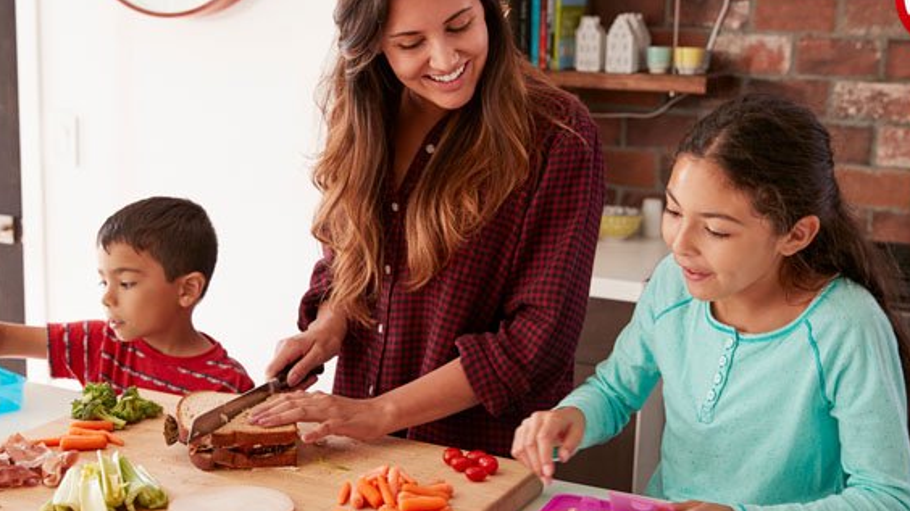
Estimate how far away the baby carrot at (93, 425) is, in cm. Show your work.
Edge pixels: (70, 424), (114, 426)
Real size ≈ 6.3 cm
Size in the image = √((114 - 70)² + (426 - 424)²) = 44 px
Focal length ≈ 1220 px
Depth = focal length · real size / size in the image = 1220 · 6.3 / 44 = 174.7 cm
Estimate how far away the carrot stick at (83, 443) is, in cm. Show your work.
Edge pixels: (58, 442), (108, 443)
Real size ≈ 6.9 cm
Size in the image = √((108 - 58)² + (443 - 442)²) = 50 px
Depth = focal length · real size / size in the image = 1220 · 6.9 / 50 = 168.4 cm
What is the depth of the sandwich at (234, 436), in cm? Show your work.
Edge pixels: (163, 434), (299, 427)
Real size ≈ 18.2 cm
Size in the image = √((299 - 163)² + (434 - 427)²) = 136 px
Depth = focal length · real size / size in the image = 1220 · 18.2 / 136 = 163.3 cm
